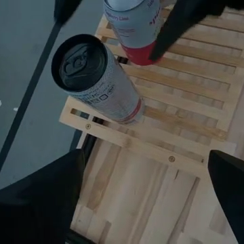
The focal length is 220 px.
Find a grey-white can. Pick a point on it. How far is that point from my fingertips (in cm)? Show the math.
Where the fingertips would meet: at (151, 162), depth ≈ 11.0 cm
Grey-white can: at (96, 78), depth ≈ 18.7 cm
Ahead = object depth − fingertip depth = 18.7 − 11.0 = 7.7 cm
Right of the fingertips ≈ -4.0 cm
Down from the fingertips ≈ -5.8 cm
Distance = √(ahead² + right² + down²) = √(7.7² + (-4.0)² + (-5.8)²) = 10.4 cm
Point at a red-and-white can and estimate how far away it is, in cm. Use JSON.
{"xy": [134, 31], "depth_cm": 25.3}
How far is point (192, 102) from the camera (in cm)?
31.2
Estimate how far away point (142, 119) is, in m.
0.326
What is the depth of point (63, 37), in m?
1.661
